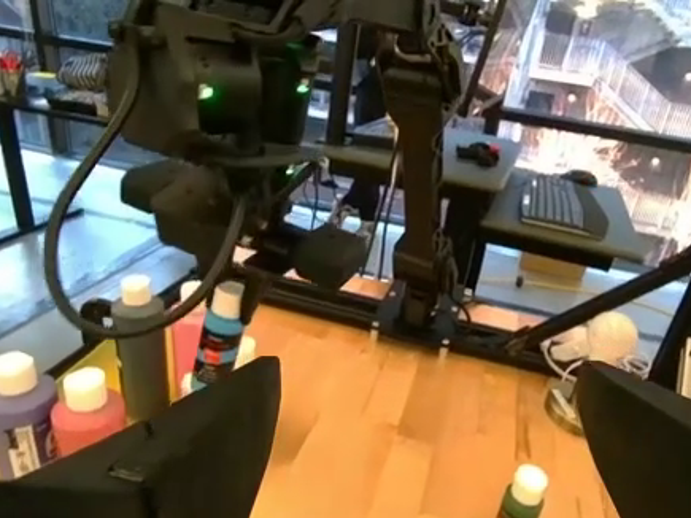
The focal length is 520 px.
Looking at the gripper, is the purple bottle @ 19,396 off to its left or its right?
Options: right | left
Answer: left
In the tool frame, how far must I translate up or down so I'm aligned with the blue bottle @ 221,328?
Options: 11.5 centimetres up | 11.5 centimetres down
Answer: 11.5 centimetres down
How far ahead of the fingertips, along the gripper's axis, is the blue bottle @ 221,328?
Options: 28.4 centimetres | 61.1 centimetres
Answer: 28.4 centimetres
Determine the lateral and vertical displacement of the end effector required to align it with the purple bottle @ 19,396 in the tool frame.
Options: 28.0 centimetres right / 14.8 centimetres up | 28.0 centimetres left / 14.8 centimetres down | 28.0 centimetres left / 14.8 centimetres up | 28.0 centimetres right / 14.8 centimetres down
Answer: 28.0 centimetres left / 14.8 centimetres down
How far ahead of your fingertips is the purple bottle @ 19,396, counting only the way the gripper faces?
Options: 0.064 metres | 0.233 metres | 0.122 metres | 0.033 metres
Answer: 0.233 metres
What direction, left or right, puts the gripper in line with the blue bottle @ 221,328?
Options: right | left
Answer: left
